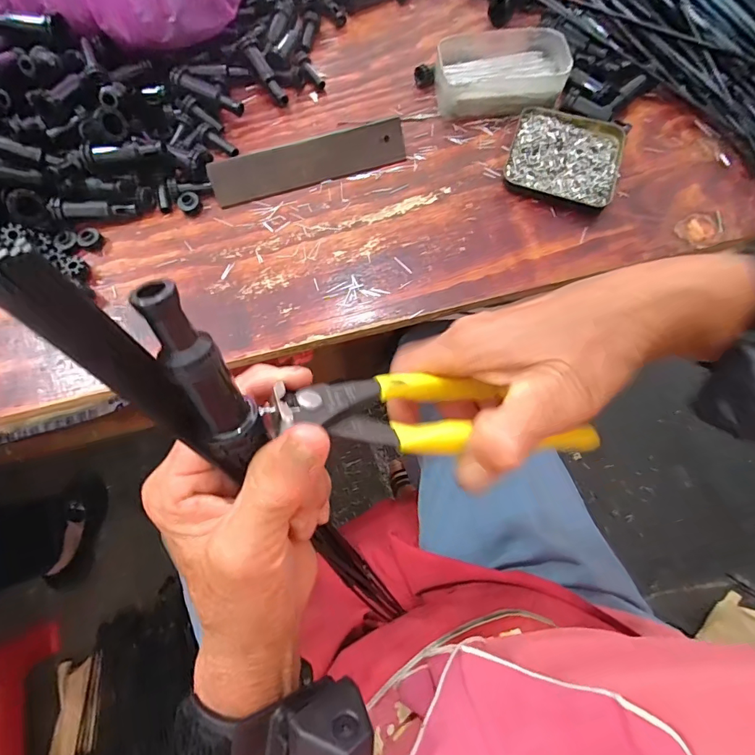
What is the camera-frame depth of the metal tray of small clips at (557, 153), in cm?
39.8
